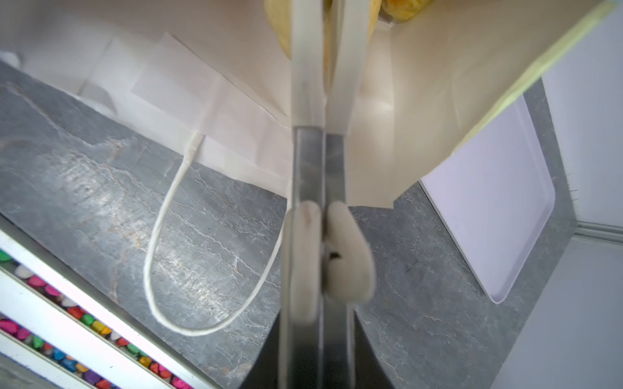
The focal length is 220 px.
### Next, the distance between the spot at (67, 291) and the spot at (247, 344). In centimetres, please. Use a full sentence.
The actual distance between the spot at (67, 291) and the spot at (247, 344) is close to 15.9 cm.

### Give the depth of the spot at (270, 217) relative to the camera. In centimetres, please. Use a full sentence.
The spot at (270, 217) lies at roughly 23.2 cm from the camera.

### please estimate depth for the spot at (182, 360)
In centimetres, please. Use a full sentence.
The camera is separated from the spot at (182, 360) by 21.0 cm.

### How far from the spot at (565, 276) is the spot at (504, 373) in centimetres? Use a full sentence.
Measured point to point, the spot at (504, 373) and the spot at (565, 276) are 26.6 cm apart.

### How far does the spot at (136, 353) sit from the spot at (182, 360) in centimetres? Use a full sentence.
The distance from the spot at (182, 360) to the spot at (136, 353) is 4.0 cm.

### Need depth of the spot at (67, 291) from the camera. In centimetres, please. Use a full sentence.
Along the camera's viewing axis, the spot at (67, 291) is 17.4 cm out.

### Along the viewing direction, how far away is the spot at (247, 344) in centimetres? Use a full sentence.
The distance between the lens and the spot at (247, 344) is 23.0 cm.

